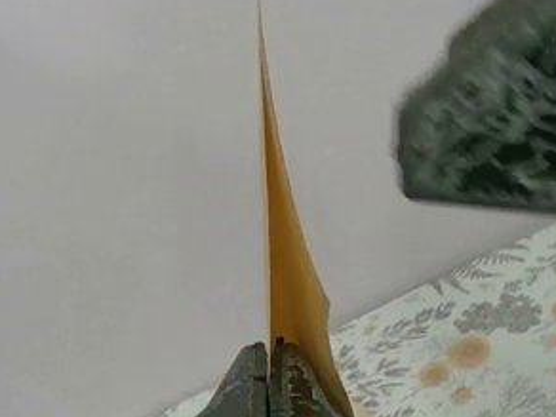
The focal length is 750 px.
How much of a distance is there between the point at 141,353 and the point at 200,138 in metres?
0.231

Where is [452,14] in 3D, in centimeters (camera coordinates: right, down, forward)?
(15.8, -17.5, 69.1)

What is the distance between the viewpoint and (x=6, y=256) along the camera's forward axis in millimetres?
649

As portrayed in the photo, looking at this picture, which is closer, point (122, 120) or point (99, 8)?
point (99, 8)

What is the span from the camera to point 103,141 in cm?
63.5

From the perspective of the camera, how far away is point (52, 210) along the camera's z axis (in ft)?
2.116

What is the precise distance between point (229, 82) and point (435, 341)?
1.067ft

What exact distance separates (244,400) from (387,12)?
0.602 meters

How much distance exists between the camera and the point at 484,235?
821mm

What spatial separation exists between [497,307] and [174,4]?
1.405ft

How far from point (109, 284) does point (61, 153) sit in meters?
0.137

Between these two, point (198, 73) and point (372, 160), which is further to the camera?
point (372, 160)

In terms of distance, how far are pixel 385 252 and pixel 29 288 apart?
35.8 cm

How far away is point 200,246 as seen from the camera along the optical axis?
710 mm

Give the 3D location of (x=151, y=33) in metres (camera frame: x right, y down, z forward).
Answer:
(-0.101, -0.139, 0.610)

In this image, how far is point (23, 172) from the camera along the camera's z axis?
2.042ft

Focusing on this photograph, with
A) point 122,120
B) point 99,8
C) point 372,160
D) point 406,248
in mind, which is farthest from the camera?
point 406,248

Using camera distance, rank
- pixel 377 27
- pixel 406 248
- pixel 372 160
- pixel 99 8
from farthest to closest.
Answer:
pixel 406 248, pixel 372 160, pixel 377 27, pixel 99 8

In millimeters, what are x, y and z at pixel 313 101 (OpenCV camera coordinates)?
(32, -95, 683)

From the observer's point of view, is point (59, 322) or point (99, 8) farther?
point (59, 322)

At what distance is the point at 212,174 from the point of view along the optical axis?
2.234 feet

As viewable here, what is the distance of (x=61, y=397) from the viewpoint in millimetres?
732

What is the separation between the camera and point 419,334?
754mm
